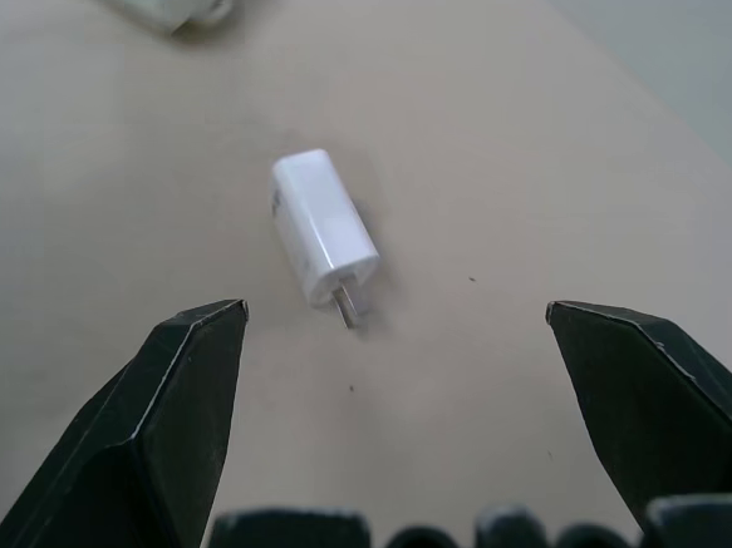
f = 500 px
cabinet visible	no
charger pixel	(x=324, y=231)
